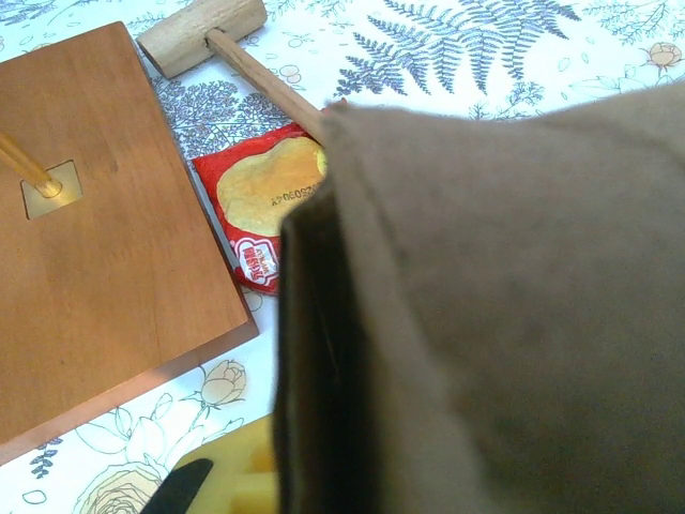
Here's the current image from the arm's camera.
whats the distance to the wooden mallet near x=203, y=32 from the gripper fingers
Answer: ~22.6 cm
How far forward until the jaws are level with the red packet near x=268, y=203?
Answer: ~9.6 cm
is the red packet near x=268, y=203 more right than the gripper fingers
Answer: no
